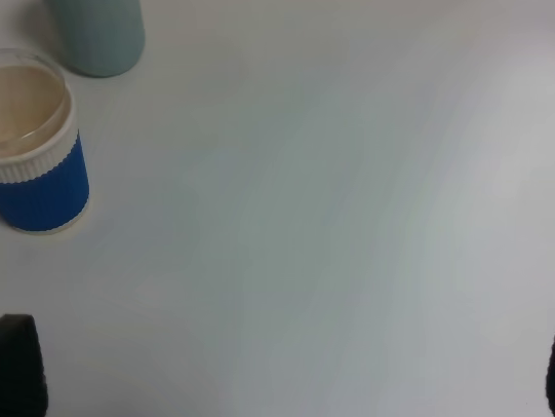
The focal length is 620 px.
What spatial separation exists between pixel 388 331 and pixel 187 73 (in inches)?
10.00

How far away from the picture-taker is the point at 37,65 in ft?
1.123

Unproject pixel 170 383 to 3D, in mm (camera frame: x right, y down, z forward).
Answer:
(-57, 94, 334)

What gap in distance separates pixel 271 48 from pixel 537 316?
28.7cm

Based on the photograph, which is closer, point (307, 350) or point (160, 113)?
point (307, 350)

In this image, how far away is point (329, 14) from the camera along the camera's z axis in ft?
1.771

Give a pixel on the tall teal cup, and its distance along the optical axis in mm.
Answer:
[93,21], 417 mm

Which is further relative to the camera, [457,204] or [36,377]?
[457,204]

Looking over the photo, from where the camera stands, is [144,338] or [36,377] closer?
[36,377]

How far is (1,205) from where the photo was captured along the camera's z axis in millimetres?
358

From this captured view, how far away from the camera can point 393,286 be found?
0.376 meters

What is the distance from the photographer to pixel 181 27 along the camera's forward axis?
51.8 cm

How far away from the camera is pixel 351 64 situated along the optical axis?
0.500 metres

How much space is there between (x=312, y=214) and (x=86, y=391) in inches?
6.82

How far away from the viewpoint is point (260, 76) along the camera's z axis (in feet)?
1.594

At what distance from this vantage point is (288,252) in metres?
0.388

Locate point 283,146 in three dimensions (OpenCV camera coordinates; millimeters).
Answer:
(4, -44, 442)

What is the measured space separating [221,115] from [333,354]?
0.201m
